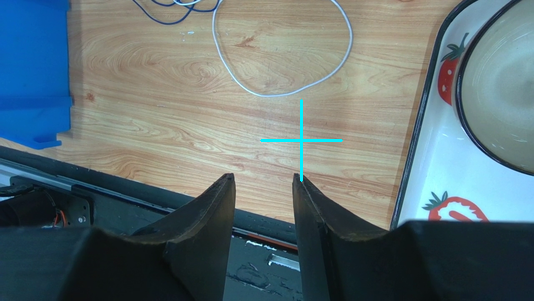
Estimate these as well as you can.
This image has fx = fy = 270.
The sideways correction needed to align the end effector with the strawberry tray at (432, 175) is 16.5 cm right.
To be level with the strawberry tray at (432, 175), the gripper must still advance 6.5 cm.
